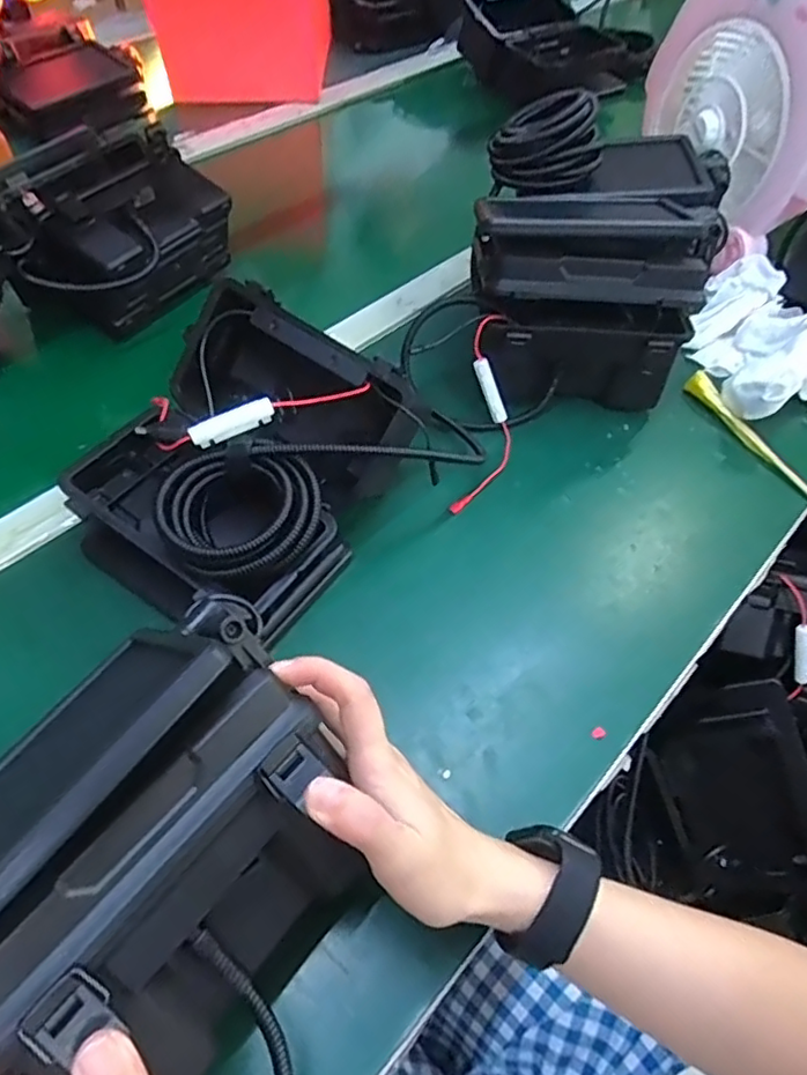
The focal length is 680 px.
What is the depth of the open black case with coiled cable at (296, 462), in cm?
49.5
